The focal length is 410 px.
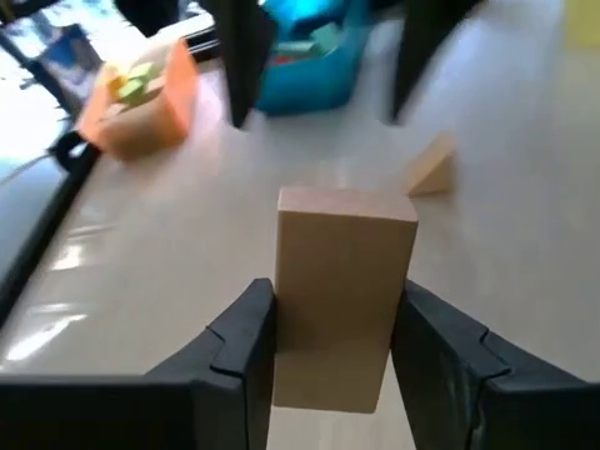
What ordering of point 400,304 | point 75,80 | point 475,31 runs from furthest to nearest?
1. point 75,80
2. point 475,31
3. point 400,304

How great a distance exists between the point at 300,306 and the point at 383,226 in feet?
0.09

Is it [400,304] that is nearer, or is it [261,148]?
[400,304]

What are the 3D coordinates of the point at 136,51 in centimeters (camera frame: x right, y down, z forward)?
(-24.1, -25.5, 58.6)

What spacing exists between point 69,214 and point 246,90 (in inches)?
16.32

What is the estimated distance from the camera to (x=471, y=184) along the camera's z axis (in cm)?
32.3

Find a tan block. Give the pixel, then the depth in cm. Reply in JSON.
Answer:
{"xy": [341, 294], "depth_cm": 9.0}

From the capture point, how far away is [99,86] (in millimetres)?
556

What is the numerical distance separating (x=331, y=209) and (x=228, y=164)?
14.90 inches

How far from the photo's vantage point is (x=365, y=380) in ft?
0.33

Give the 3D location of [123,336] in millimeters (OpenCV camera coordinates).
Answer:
(-158, 100, 352)

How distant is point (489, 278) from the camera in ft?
0.90

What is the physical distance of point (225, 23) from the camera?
18.6 centimetres

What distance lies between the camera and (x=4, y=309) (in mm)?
425

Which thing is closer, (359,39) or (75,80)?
(359,39)

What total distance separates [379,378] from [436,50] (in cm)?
12.3

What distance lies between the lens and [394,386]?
254 millimetres

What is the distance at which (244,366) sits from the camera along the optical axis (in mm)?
63
